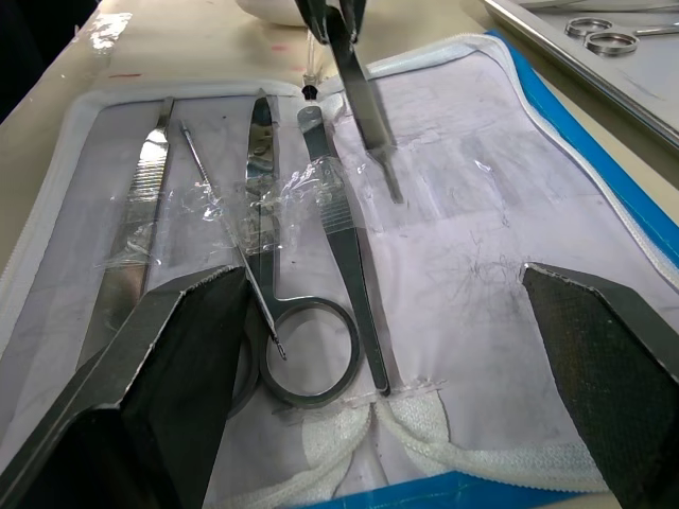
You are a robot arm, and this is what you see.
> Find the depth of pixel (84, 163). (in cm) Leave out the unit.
13.9
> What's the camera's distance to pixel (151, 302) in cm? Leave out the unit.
6.9
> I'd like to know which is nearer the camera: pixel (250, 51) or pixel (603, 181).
pixel (603, 181)
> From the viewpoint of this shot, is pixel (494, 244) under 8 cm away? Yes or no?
no
